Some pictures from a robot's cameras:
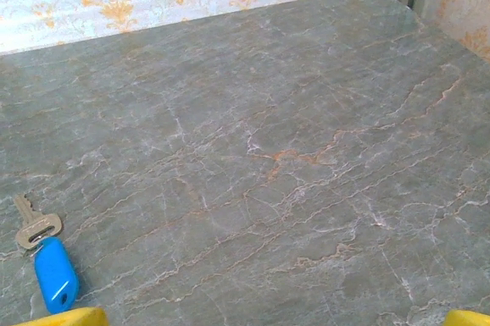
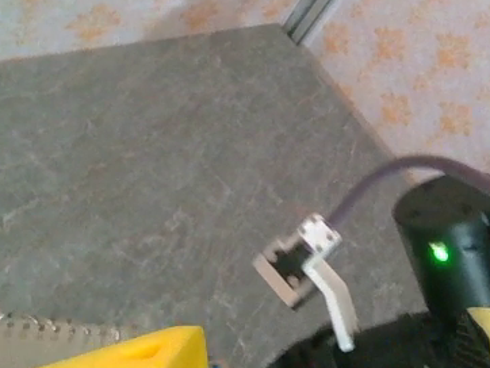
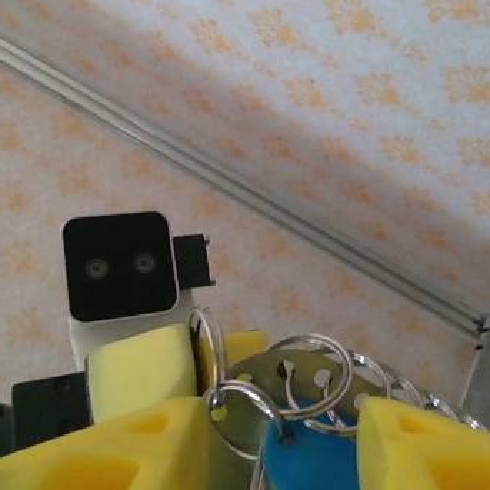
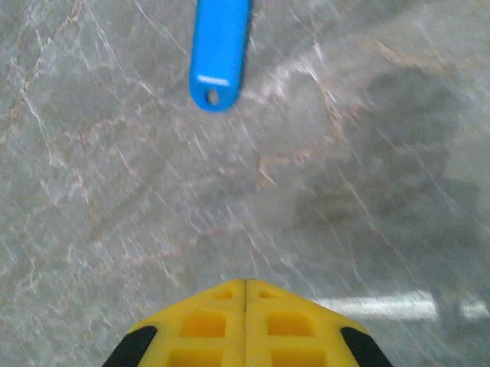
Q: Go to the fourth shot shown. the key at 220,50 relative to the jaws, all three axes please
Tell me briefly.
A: You'd move 1 centimeter to the left, 7 centimeters up and 5 centimeters forward.
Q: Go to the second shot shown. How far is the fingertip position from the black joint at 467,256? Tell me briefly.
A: The fingertips are 17 centimeters from the black joint at 467,256.
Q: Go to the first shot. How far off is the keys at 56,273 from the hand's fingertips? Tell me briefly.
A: Around 14 centimeters to the keys at 56,273.
